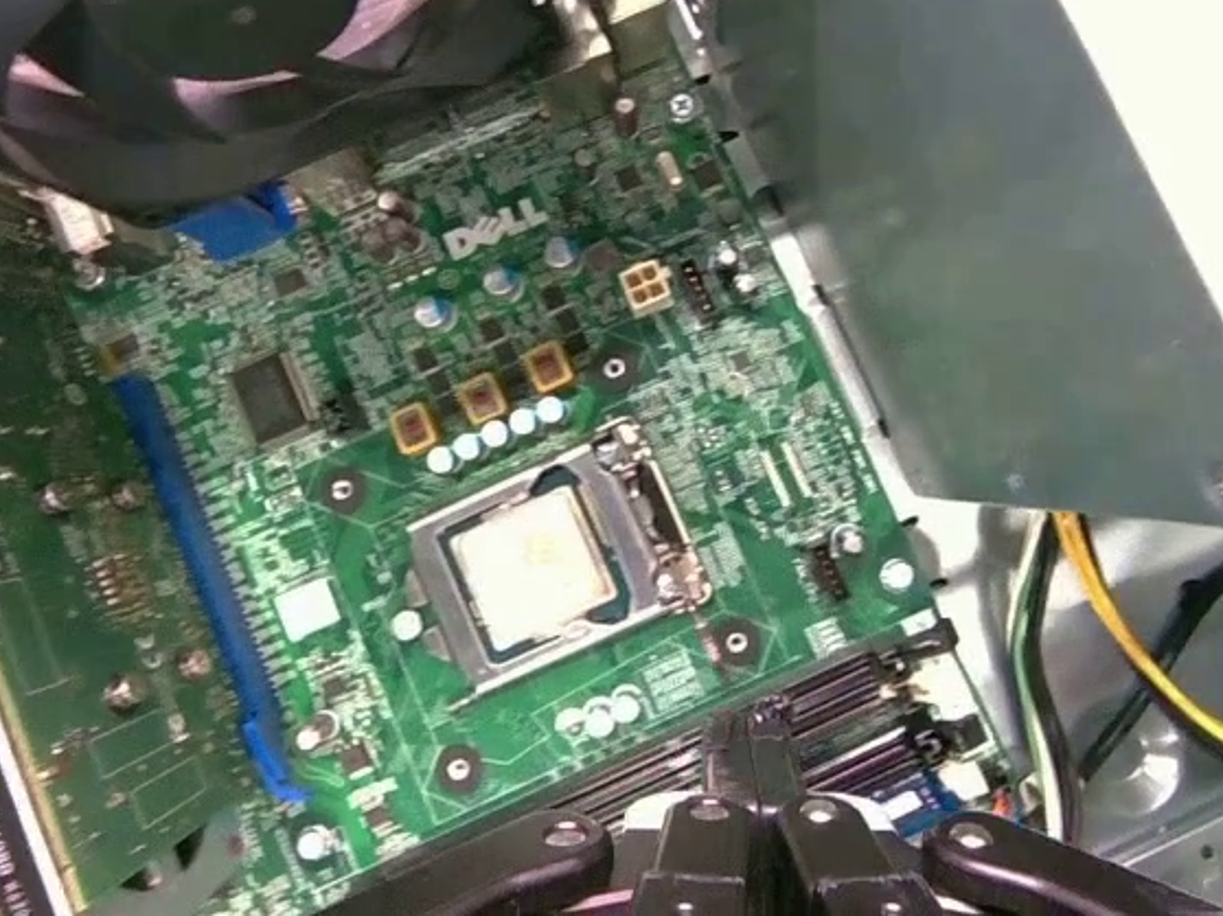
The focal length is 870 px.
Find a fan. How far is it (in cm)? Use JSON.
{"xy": [196, 40], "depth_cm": 13.0}
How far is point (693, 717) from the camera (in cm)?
21.3
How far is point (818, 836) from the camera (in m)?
0.10
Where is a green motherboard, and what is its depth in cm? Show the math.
Pixel: (542, 500)
Endpoints: (286, 194), (525, 800)
Size in the image = √((525 - 286)² + (800 - 194)²) = 651 px
Actual size ≈ 16.4 cm
Distance = focal length · actual size / size in the image = 870 · 16.4 / 651 = 21.9 cm
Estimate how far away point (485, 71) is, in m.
0.17
